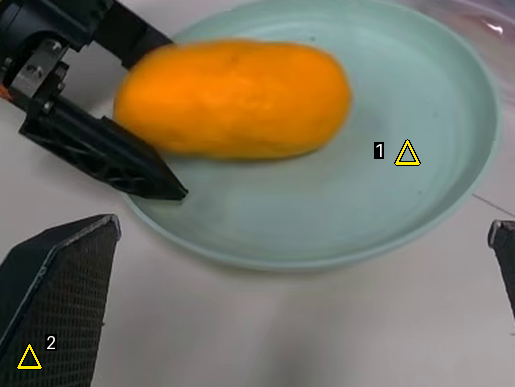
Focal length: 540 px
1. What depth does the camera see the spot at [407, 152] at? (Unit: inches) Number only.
11.3
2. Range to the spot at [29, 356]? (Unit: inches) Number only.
2.5
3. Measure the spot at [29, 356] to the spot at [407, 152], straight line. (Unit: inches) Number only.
9.9
